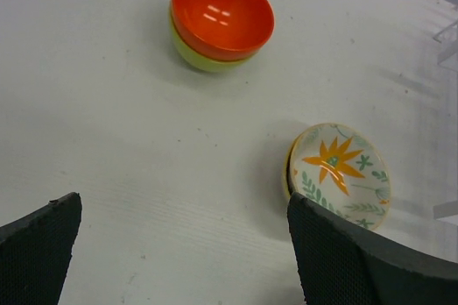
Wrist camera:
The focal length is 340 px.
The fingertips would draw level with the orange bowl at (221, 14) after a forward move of 30.5cm.
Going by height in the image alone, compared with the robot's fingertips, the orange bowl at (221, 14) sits higher.
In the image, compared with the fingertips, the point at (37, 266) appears lower.
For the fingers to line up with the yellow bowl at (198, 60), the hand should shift 0.9cm to the right.
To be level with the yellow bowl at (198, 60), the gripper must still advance 24.3cm.
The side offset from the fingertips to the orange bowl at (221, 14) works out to 3.7cm to the right.
